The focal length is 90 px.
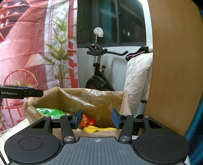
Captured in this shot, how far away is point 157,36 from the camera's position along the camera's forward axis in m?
0.355

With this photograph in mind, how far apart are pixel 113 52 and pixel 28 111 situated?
50.19 inches

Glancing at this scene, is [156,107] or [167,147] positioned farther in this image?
[156,107]

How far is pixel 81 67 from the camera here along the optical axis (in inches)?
61.52

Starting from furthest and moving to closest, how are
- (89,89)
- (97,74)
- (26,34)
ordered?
(97,74)
(26,34)
(89,89)

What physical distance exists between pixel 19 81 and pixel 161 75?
1.161 metres

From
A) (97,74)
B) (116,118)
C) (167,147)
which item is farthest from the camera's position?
(97,74)

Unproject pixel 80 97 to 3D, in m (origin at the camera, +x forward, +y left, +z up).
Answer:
(0.370, 0.071, -0.032)

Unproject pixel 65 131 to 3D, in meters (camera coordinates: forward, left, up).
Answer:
(0.066, 0.025, -0.033)

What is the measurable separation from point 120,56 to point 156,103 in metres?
0.967

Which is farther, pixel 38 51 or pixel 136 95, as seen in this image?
pixel 38 51

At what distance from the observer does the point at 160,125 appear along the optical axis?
0.065 meters

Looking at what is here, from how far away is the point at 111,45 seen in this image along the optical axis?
1441 mm

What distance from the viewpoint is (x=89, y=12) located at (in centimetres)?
143.7

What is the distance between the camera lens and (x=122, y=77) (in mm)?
1328

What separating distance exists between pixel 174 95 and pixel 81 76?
142.1cm

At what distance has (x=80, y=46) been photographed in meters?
1.502

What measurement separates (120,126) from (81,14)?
6.458 feet

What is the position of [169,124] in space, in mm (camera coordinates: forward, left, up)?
(401, -416, -205)

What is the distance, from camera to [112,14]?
1302mm

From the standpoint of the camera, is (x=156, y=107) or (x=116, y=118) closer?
(x=116, y=118)

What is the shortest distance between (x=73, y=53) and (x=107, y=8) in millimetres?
1256

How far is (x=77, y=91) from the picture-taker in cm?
37.2
